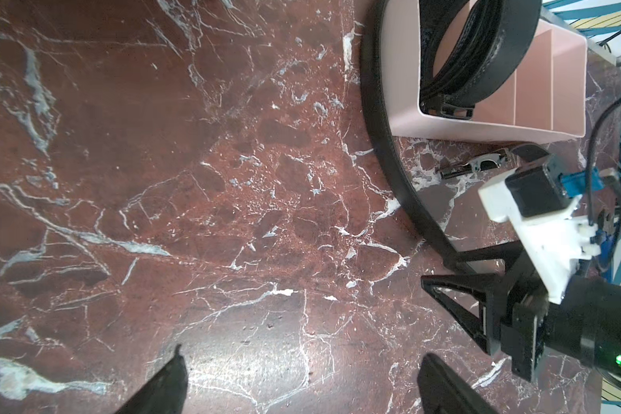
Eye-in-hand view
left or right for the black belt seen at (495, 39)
Right, that's it.
